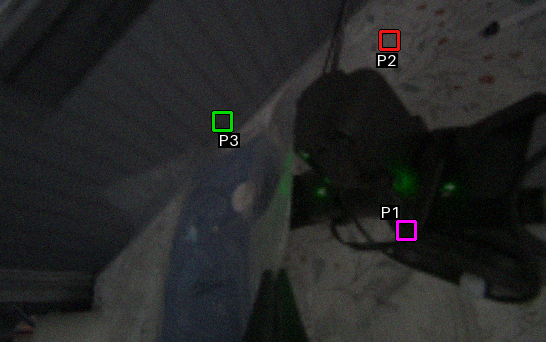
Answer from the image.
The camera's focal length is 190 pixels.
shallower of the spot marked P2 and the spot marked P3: spot marked P2
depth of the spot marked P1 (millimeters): 122
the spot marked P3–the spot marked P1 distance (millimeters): 473
